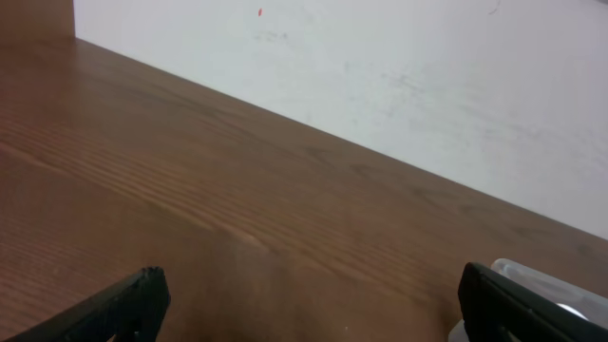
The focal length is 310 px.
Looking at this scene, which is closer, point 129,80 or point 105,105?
point 105,105

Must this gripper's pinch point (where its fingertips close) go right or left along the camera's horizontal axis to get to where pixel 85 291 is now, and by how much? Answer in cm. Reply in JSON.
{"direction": "left", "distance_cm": 16.5}

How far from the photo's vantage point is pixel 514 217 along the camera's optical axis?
58.4 centimetres

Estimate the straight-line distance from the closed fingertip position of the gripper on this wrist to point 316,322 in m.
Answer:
0.203

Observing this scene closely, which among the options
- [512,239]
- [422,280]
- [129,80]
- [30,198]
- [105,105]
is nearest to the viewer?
[30,198]

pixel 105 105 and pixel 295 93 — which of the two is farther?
pixel 295 93

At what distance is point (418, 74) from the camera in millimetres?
548

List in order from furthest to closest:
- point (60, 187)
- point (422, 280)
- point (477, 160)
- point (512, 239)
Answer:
1. point (477, 160)
2. point (512, 239)
3. point (422, 280)
4. point (60, 187)

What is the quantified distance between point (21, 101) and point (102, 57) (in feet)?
0.761

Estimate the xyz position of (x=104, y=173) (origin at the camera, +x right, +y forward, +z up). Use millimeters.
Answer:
(-221, 338, -2)

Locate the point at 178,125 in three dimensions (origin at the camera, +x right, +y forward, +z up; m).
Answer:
(-0.194, 0.469, 0.070)

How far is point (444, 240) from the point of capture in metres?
0.439

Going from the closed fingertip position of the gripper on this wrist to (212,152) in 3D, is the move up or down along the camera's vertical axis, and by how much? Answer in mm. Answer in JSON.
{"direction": "up", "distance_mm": 61}

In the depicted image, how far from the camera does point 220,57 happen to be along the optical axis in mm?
601

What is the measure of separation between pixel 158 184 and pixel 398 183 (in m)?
0.381

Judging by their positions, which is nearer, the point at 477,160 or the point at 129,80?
the point at 129,80

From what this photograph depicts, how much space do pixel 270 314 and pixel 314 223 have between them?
0.138 m

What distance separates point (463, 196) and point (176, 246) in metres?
0.517

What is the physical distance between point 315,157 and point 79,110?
0.350 meters

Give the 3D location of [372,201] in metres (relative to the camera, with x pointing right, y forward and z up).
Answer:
(0.102, 0.466, -0.046)

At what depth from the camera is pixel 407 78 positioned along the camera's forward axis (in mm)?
555

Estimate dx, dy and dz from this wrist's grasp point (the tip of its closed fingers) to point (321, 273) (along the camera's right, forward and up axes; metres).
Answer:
(0.018, 0.224, -0.071)

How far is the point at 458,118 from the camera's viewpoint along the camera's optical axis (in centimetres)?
56.9

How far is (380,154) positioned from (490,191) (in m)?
0.237

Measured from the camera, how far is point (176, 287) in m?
0.256

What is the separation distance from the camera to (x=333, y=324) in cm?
27.5

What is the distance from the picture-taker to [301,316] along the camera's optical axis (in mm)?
271
